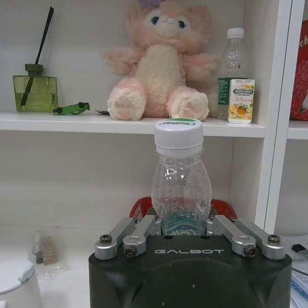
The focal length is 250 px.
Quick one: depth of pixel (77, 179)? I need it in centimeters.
72.5 cm
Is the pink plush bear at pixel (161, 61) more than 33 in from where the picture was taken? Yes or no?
no
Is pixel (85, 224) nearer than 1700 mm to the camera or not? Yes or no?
yes
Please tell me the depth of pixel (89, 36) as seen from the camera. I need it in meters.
0.634 m
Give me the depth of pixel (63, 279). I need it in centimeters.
54.9 cm
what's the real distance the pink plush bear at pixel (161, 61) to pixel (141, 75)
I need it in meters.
0.052 m
